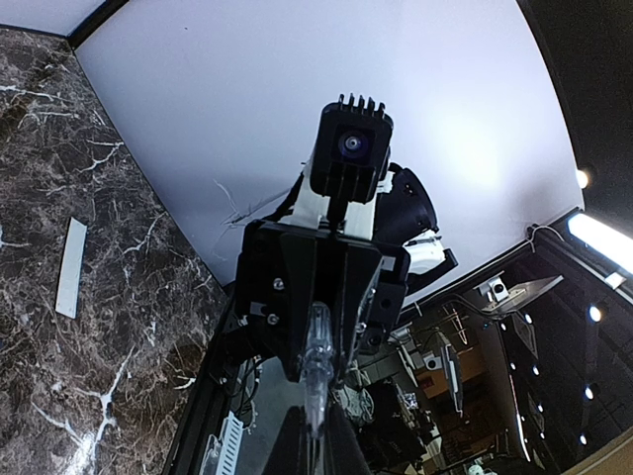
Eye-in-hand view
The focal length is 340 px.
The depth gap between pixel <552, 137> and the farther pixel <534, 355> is three hundred fifty-six centimetres.
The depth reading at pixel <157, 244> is fifty-eight centimetres.
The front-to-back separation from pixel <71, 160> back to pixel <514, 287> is thirty-two centimetres.
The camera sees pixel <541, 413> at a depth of four hundred fifteen centimetres.
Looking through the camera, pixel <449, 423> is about four hundred forty-eight centimetres away.
